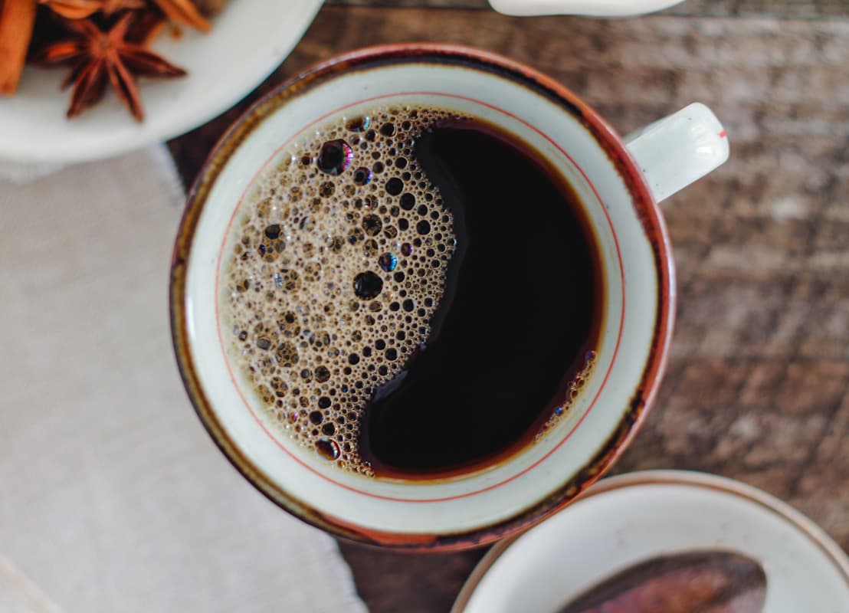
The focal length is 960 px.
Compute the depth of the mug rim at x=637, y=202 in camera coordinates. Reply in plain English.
Seen from the camera, the mug rim at x=637, y=202 lies at a depth of 16.5 centimetres.

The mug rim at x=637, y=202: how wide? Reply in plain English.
The real width of the mug rim at x=637, y=202 is roughly 8.7 centimetres.

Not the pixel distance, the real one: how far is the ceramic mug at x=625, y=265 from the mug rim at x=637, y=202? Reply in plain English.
Measured in 3D, the distance from the ceramic mug at x=625, y=265 to the mug rim at x=637, y=202 is 1.4 centimetres.

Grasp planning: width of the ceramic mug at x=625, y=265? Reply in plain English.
The ceramic mug at x=625, y=265 is roughly 8.8 centimetres across.

